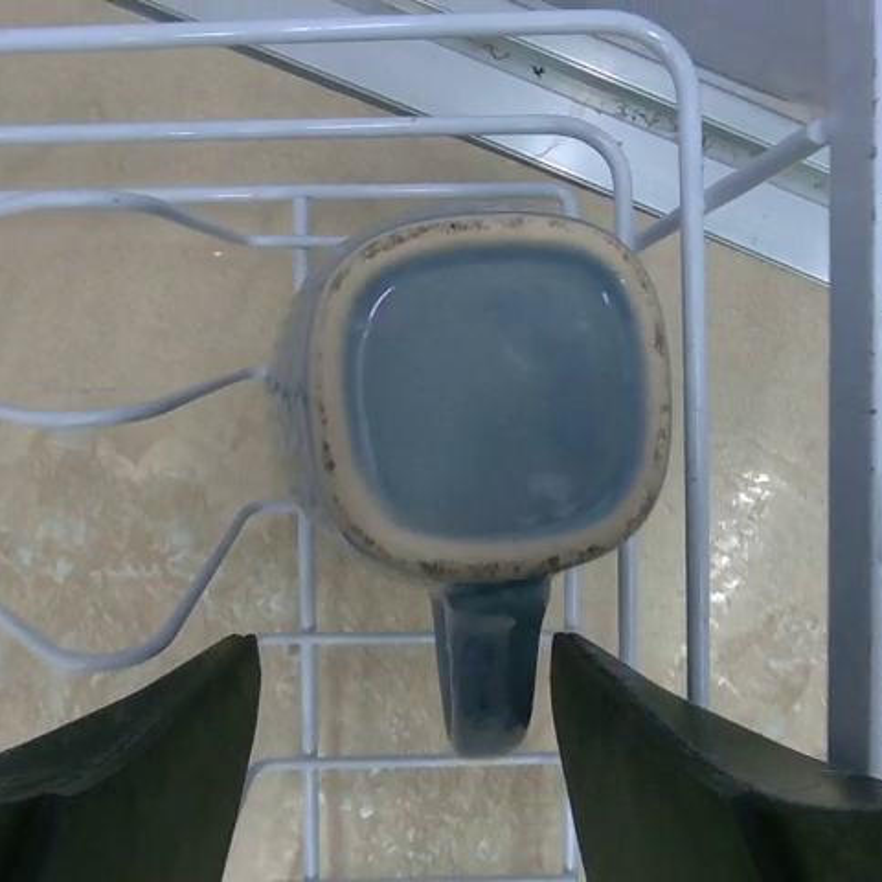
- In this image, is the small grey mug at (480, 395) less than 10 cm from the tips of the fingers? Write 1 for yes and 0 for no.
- 1
